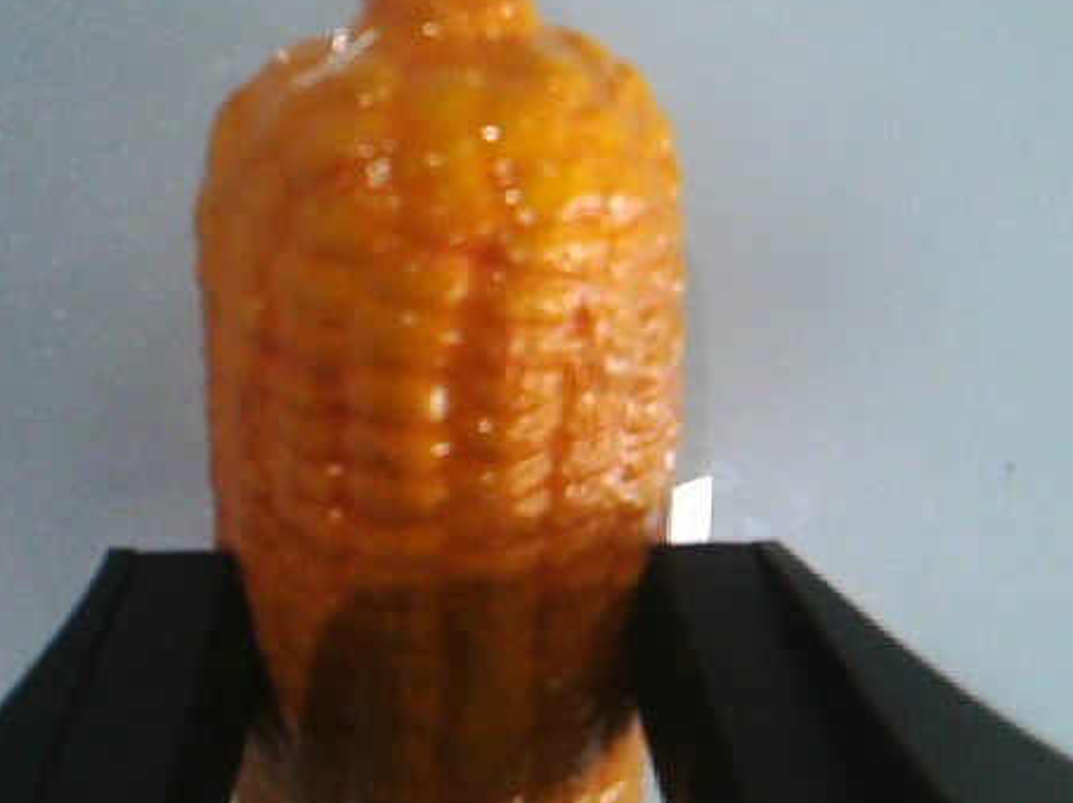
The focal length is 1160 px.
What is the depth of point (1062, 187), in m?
0.133
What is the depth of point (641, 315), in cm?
9.6
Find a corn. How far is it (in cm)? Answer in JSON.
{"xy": [443, 218], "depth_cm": 8.8}
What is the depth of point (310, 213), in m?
0.090
